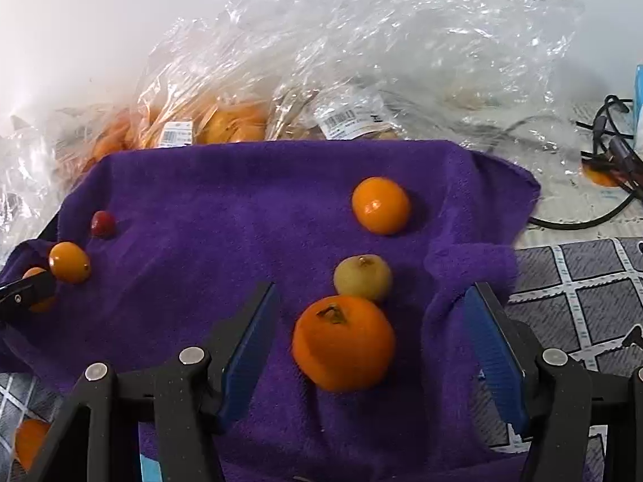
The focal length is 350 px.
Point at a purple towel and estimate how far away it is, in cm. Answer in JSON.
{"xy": [231, 198], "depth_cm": 24.7}
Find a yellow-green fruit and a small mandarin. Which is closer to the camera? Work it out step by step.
Yellow-green fruit: pixel (363, 277), depth ≈ 15.6 cm
Small mandarin: pixel (381, 204), depth ≈ 19.3 cm
Comparison: 15.6 < 19.3
Closer to the camera: yellow-green fruit
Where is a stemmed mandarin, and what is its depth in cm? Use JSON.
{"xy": [343, 341], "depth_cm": 12.3}
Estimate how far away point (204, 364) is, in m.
0.066
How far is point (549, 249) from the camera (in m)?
0.181
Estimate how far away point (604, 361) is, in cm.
12.4
